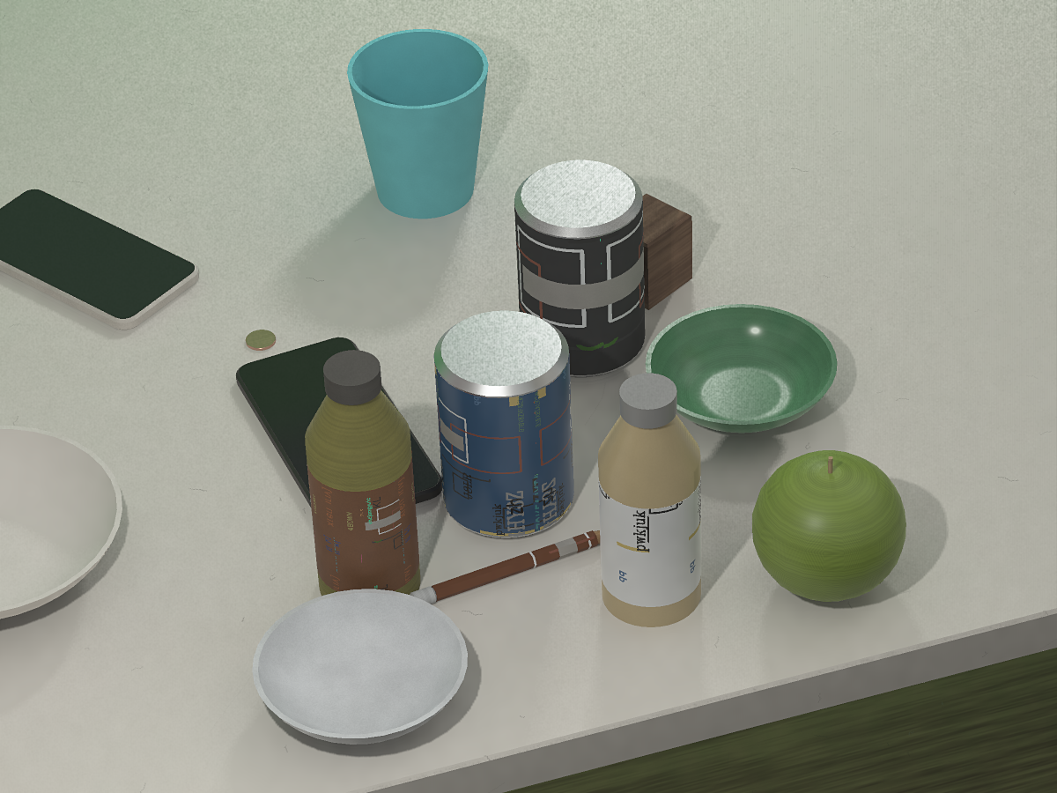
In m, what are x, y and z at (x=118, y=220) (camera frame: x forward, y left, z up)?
(2.245, 0.257, 0.110)

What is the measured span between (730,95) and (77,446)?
0.539 meters

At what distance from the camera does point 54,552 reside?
6.564 feet

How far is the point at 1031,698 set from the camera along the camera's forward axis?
122.05 inches

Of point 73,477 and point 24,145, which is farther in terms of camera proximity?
point 24,145

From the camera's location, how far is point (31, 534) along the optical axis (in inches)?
79.24

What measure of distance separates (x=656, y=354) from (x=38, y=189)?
0.434 metres

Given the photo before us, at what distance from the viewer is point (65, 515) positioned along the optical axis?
79.47 inches

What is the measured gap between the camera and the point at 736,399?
2083 millimetres

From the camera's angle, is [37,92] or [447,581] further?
[37,92]

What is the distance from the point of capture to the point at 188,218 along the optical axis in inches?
88.38

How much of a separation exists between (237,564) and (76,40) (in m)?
0.546

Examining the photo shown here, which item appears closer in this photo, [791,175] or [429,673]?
[429,673]

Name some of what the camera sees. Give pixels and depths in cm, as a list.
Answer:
- pencil (508, 567): 197.2 cm
- bowl (743, 366): 210.6 cm

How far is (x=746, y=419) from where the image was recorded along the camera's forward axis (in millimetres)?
2069

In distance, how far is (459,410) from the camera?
76.72 inches

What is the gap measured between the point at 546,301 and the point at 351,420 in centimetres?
22.9

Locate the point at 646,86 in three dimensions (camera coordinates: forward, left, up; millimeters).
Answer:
(2339, -77, 202)
